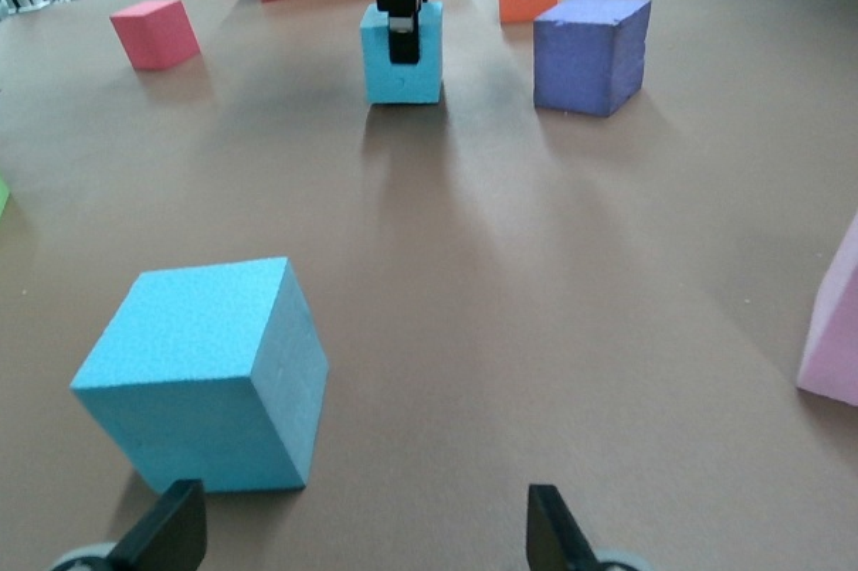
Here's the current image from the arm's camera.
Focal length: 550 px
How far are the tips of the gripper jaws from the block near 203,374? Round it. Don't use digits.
six centimetres

